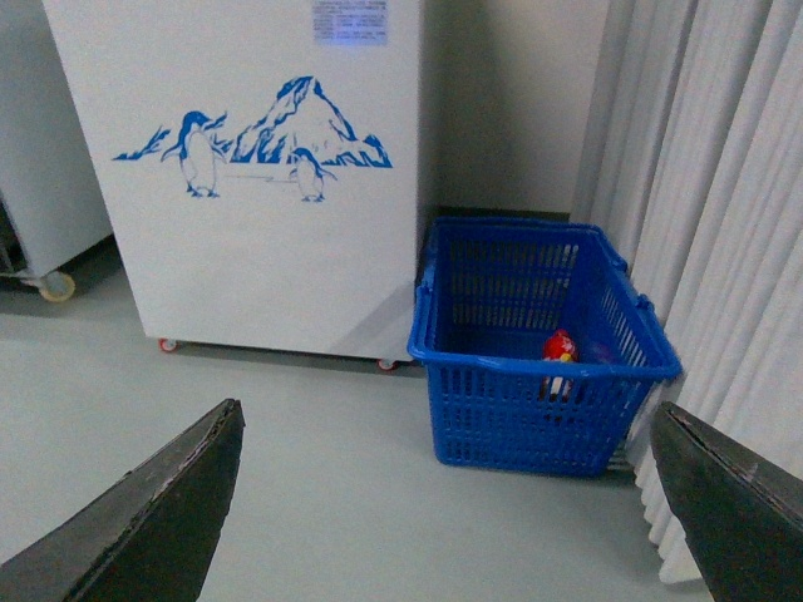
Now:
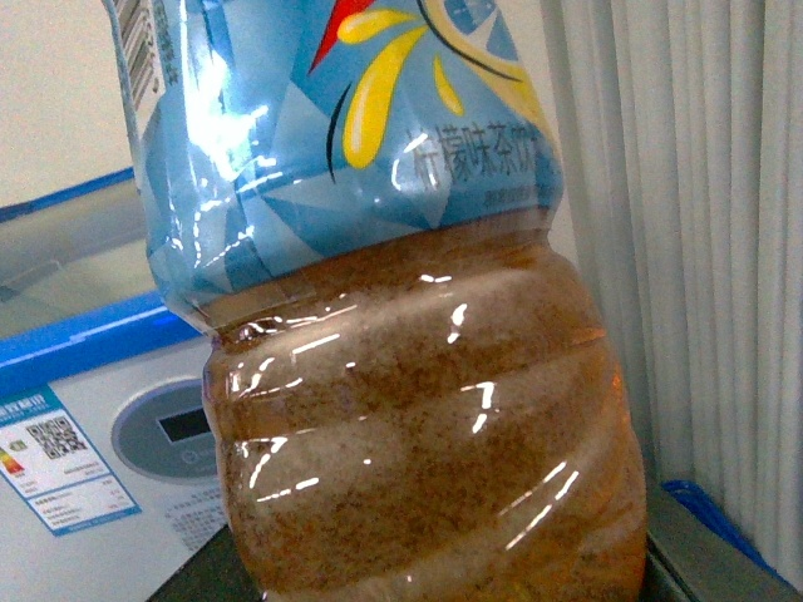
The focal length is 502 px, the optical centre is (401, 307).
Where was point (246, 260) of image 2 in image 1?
out of view
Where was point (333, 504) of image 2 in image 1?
moved
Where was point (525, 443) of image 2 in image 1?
moved
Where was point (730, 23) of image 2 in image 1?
out of view
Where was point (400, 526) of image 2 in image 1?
out of view
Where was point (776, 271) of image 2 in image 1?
out of view
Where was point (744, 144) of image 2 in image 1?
out of view
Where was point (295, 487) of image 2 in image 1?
moved
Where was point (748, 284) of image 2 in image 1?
out of view
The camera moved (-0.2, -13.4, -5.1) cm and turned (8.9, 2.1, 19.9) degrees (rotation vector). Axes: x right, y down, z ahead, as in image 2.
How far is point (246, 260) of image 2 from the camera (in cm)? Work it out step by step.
In image 1: out of view, so can't triangulate
Estimated depth ≈ 6.4 cm
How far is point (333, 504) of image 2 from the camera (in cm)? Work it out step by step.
In image 1: it moved, so can't triangulate
Estimated depth ≈ 6.3 cm
